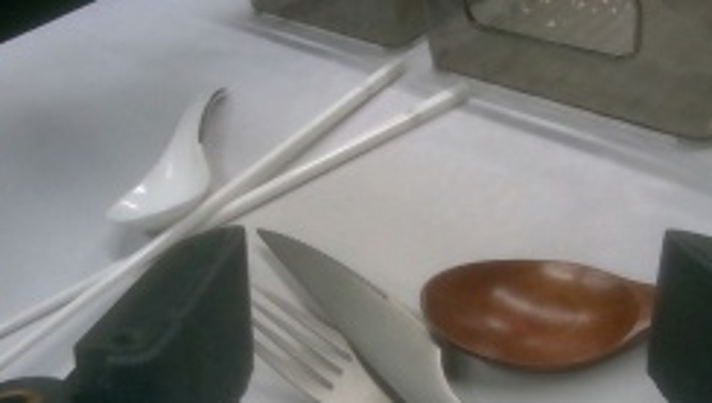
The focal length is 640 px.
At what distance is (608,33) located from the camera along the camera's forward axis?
24.4cm

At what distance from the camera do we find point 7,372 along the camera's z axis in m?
0.241

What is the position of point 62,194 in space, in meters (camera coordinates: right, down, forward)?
(-0.146, -0.003, 0.325)

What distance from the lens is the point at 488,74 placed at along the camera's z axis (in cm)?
30.7

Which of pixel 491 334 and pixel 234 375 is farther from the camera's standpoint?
pixel 491 334

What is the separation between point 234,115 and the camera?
34.8 cm

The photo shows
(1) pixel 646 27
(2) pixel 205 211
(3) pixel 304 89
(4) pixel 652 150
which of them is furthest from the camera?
(3) pixel 304 89

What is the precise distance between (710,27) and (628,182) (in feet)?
0.201

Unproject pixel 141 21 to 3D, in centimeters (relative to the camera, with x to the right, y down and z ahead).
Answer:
(-15.7, -13.2, 48.0)

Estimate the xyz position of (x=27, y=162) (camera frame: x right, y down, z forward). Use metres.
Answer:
(-0.179, -0.021, 0.358)

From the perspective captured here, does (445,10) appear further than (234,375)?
Yes

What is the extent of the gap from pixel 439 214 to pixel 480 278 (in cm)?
5.7

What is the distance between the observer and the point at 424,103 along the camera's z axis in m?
0.304

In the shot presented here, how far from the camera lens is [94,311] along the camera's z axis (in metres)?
0.253

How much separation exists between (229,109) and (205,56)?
0.076 meters

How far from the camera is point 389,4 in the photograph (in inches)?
13.46

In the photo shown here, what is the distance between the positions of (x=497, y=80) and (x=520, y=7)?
43 mm

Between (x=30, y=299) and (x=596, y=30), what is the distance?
25.5cm

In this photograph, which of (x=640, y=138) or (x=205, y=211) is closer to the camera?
(x=640, y=138)

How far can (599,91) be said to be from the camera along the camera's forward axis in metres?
0.263

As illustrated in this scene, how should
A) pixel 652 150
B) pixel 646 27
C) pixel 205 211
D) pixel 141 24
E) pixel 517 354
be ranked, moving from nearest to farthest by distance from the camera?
pixel 517 354
pixel 646 27
pixel 652 150
pixel 205 211
pixel 141 24

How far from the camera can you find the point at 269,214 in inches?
10.86

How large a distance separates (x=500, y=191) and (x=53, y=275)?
0.192 meters
